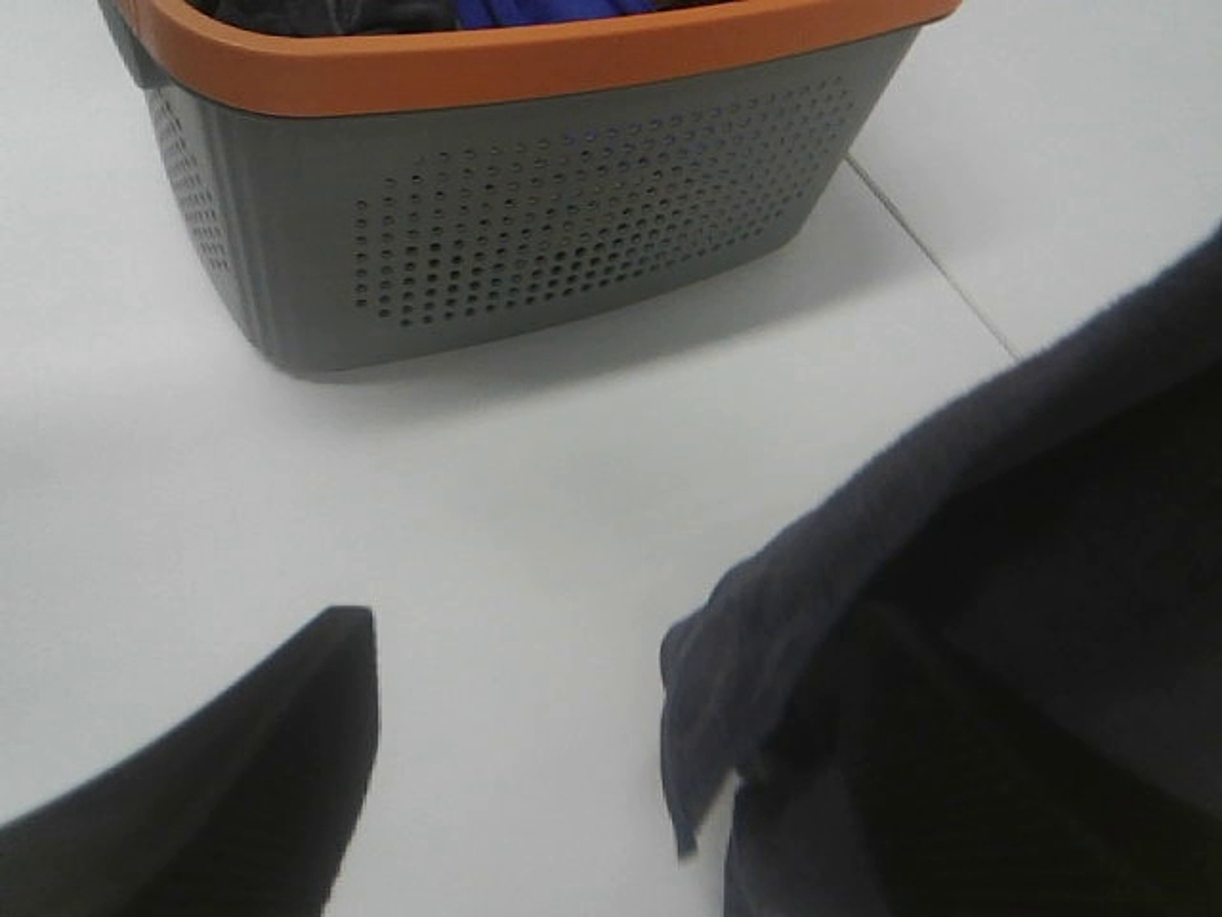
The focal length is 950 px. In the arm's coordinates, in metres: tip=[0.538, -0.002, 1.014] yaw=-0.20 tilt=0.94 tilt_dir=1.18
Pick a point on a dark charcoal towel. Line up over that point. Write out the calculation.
Dark charcoal towel: pixel (961, 673)
Spot straight below the gripper: (406, 895)
Gap right in the picture: about 0.028 m
Gap up in the picture: about -0.007 m (as if seen from straight overhead; perspective puts the point's pixel above the landing spot)
Picture right, in the arm's axes = (cos(yaw), sin(yaw)) = (cos(-0.20), sin(-0.20)) = (0.980, -0.199)
Picture up, in the arm's axes = (-sin(yaw), cos(yaw)) = (0.199, 0.980)
Move = gap right * picture right + gap up * picture up = 0.028 * (0.980, -0.199) + (-0.007) * (0.199, 0.980) = (0.026, -0.012) m
New position = tip + move = (0.538, -0.002) + (0.026, -0.012) = (0.564, -0.014) m
Length of the move = sqrt(0.026^2 + (-0.012)^2) = 0.029 m
Lined up before the move (within 0.02 m)? 0.029 >= 0.02, so no
